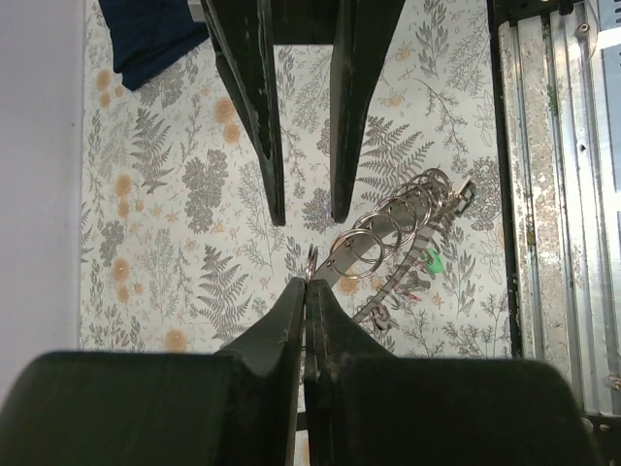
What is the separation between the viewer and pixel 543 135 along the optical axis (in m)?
0.390

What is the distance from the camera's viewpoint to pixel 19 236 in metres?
0.625

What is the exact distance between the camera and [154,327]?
1.983 feet

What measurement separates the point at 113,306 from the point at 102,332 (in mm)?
54

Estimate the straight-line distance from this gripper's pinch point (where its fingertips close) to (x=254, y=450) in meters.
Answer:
0.102

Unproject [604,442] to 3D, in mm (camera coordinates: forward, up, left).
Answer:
(351, -191, -274)

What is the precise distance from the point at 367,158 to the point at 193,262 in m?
0.305

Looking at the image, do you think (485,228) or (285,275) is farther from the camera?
(285,275)

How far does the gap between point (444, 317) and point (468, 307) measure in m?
0.028

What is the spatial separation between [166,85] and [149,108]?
48mm

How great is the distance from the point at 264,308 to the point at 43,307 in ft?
1.399

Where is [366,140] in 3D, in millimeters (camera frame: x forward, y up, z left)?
(472, 123, -67)

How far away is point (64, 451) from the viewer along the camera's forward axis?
0.029 metres

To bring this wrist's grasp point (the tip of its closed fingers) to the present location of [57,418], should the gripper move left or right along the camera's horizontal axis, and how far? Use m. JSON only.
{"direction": "left", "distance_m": 0.017}

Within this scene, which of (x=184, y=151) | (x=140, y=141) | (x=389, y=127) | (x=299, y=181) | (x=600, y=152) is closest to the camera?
(x=600, y=152)

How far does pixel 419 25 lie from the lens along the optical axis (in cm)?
45.2

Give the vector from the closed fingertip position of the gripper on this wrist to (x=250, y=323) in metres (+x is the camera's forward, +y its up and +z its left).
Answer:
(0.378, -0.100, 0.083)

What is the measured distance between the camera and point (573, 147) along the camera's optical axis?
37.8 centimetres

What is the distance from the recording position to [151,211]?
0.622m

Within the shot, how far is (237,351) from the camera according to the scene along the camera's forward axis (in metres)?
0.076

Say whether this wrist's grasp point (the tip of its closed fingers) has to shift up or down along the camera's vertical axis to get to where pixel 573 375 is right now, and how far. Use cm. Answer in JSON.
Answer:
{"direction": "down", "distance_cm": 11.6}

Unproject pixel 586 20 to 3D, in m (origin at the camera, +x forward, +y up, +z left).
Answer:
(0.381, 0.222, -0.279)

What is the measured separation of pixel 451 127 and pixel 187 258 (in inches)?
16.35

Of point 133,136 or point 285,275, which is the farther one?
point 133,136

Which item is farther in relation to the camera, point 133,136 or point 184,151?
point 133,136

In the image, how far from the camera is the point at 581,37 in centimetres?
38.1

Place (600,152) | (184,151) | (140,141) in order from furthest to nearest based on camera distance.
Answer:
(140,141) > (184,151) > (600,152)
